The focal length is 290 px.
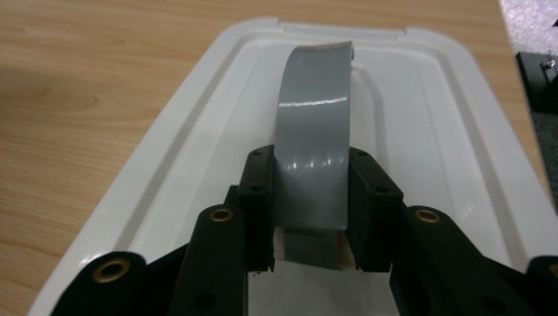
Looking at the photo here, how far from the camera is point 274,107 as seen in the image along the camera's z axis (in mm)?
186

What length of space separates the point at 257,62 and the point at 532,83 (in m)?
1.228

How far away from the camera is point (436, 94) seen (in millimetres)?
185

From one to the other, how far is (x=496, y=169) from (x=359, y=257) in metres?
0.122

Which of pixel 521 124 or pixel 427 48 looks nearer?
pixel 521 124

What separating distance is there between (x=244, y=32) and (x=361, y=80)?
0.102 meters

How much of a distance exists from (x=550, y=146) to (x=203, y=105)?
3.659ft

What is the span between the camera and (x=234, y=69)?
20.7cm

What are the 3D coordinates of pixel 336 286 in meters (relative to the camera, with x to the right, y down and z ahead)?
(0.021, 0.047, 0.105)

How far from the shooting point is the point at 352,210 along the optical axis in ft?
0.288

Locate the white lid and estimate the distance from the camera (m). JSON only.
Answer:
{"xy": [423, 119], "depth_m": 0.175}

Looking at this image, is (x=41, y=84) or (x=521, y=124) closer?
(x=521, y=124)

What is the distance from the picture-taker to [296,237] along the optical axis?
10.2cm

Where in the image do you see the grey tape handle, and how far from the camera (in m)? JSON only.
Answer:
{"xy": [312, 138], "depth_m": 0.098}

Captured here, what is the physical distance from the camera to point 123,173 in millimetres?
154

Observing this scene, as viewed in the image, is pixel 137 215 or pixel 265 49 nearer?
pixel 137 215

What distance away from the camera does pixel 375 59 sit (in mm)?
205

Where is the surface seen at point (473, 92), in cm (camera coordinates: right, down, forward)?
(12.6, -4.2, 18.4)

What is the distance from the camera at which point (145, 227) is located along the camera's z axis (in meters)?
0.145
